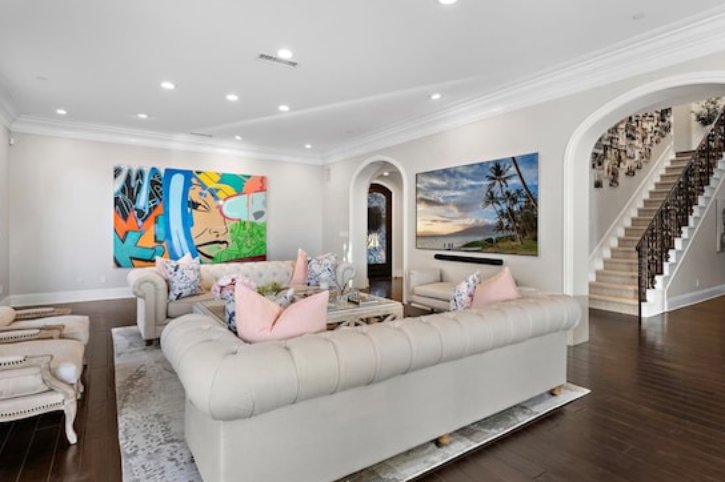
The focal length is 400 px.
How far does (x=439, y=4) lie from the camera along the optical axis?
3035 mm

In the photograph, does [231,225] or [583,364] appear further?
[231,225]

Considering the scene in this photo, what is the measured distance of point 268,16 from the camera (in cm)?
324

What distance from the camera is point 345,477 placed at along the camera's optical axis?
207cm

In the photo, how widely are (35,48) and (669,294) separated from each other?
8.60m

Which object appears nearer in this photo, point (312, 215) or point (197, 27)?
point (197, 27)

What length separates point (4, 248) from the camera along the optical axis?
20.0 ft

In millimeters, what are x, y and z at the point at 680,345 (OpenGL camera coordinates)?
(3432, -1126, -4215)

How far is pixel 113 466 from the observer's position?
2.23 meters

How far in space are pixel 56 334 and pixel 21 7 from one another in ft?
8.44

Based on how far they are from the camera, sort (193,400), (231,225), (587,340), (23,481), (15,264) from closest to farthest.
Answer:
(193,400), (23,481), (587,340), (15,264), (231,225)

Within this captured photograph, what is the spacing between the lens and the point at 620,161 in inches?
303

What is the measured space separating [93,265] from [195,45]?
4.95m

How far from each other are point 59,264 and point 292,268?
399 centimetres

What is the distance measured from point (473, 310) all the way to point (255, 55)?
3.27 meters

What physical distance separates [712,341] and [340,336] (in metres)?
4.72

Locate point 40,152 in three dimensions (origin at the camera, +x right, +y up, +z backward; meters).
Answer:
(-5.23, 1.45, -6.57)

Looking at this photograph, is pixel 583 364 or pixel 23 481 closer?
pixel 23 481

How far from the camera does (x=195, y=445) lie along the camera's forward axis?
2.08 metres

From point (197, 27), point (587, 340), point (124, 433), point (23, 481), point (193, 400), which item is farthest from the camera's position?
point (587, 340)

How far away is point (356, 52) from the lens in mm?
3881

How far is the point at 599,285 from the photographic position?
6348 millimetres

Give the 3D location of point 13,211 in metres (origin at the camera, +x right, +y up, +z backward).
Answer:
(-5.49, 0.48, -6.40)
